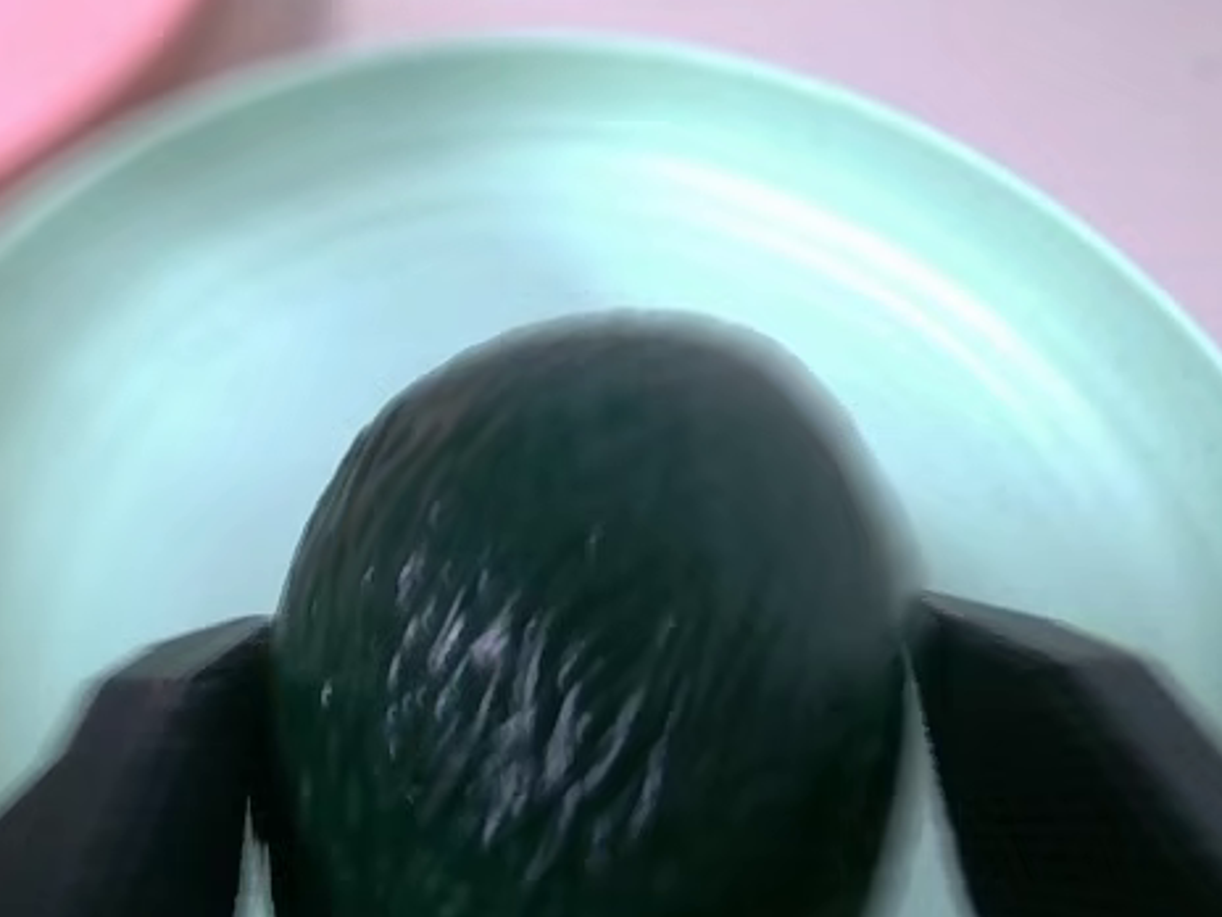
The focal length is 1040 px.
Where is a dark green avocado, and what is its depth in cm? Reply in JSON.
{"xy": [591, 665], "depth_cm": 7.1}
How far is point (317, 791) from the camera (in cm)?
7.6
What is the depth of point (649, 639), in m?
0.072
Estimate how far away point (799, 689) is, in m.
0.076
